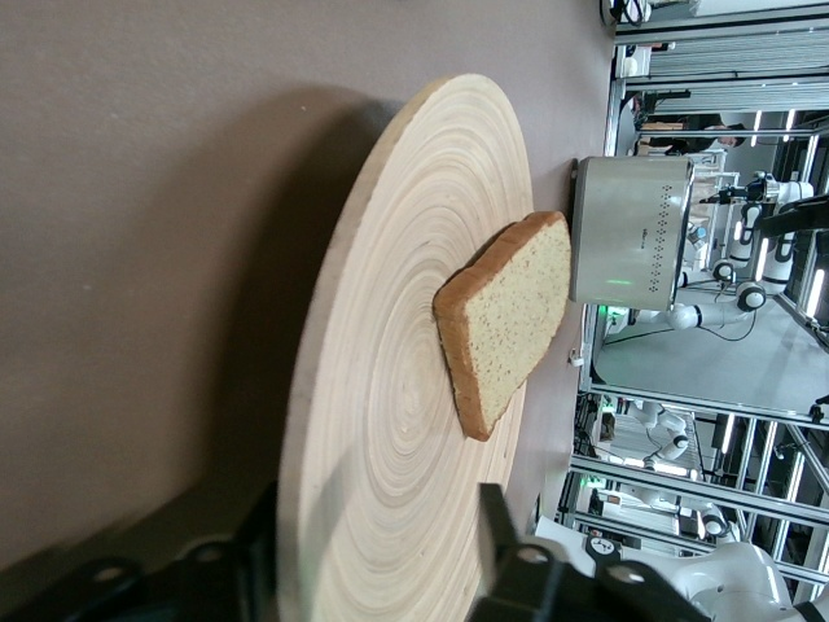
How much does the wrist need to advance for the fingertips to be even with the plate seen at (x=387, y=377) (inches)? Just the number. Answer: 1.8
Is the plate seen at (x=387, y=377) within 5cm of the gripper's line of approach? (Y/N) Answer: Y.
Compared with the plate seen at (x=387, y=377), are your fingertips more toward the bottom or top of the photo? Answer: Bottom.
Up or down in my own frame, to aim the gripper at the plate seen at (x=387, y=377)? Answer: up
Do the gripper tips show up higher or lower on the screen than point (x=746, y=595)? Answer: Higher.
